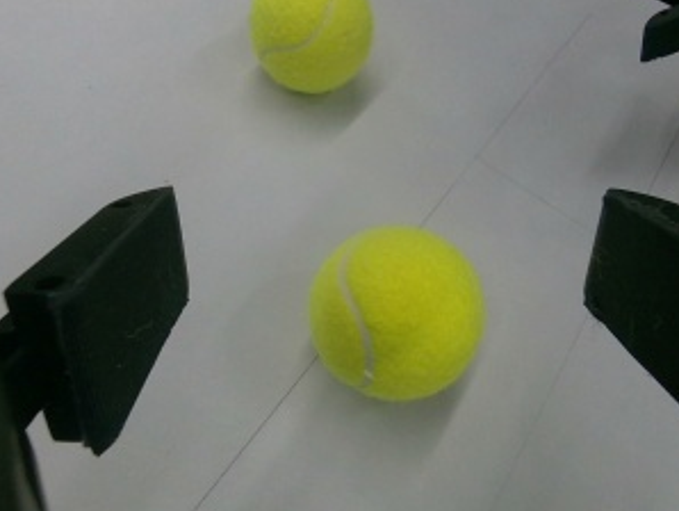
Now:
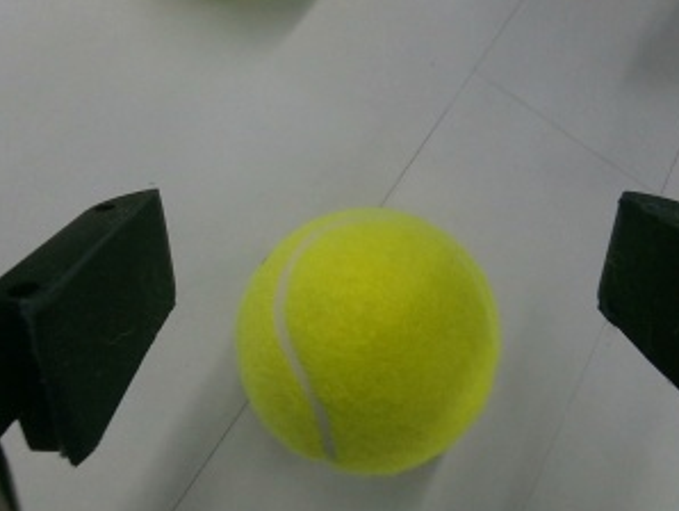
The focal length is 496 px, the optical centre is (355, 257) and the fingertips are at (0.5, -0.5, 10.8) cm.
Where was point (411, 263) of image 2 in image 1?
[426, 249]
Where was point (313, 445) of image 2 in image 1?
[359, 362]
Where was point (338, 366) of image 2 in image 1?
[378, 301]
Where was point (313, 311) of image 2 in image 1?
[363, 271]
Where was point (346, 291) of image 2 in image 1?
[384, 260]
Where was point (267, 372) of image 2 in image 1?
[331, 312]
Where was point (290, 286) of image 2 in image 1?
[348, 261]
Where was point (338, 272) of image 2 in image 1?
[379, 250]
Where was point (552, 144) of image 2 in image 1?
[535, 209]
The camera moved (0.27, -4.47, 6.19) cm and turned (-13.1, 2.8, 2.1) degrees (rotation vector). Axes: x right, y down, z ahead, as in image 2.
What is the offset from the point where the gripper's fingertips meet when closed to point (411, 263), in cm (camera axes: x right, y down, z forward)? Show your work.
In image 1: (426, 249)
Lens distortion: small
Corrected for the turn = (426, 249) rotated by (13.1, -2.8, -2.1) degrees = (401, 131)
Shift in y = 131 - 263 = -132 px
Pixels from centre = 131 - 257 = -126 px
Depth = (focal length * move down - pixels from centre * move ahead) / shift = (496 * (-4.47) - (-126) * 6.19) / (-132) = (-2217.12 - (-779.94)) / (-132) = -1437.18 / (-132) = 10.9 cm
Right of the camera = (x - centre x) * depth / focal length = (411 - 355) * 10.9 / 496 = 1.2 cm
Down from the camera = (y - centre y) * depth / focal length = (263 - 257) * 10.9 / 496 = 0.1 cm
Offset = (right, down, depth) - fingertips = (1.2, 0.1, 10.9) - (0.5, -0.5, 10.8) = (0.7, 0.6, 0.1) cm
If I closed now, would that point be between the fingertips? yes
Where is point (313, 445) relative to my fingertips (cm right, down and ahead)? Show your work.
In image 1: (359, 362)
Lens distortion: small
Corrected for the turn = (359, 362) rotated by (13.1, -2.8, -2.1) degrees = (337, 247)
Shift in y = 247 - 445 = -198 px
Pixels from centre = 247 - 257 = -10 px
Depth = (focal length * move down - pixels from centre * move ahead) / shift = (496 * (-4.47) - (-10) * 6.19) / (-198) = (-2217.12 - (-61.9)) / (-198) = -2155.22 / (-198) = 10.9 cm
Right of the camera = (x - centre x) * depth / focal length = (313 - 355) * 10.9 / 496 = -0.9 cm
Down from the camera = (y - centre y) * depth / focal length = (445 - 257) * 10.9 / 496 = 4.1 cm
Offset = (right, down, depth) - fingertips = (-0.9, 4.1, 10.9) - (0.5, -0.5, 10.8) = (-1.4, 4.6, 0.1) cm
If I closed now, would that point be between the fingertips? no
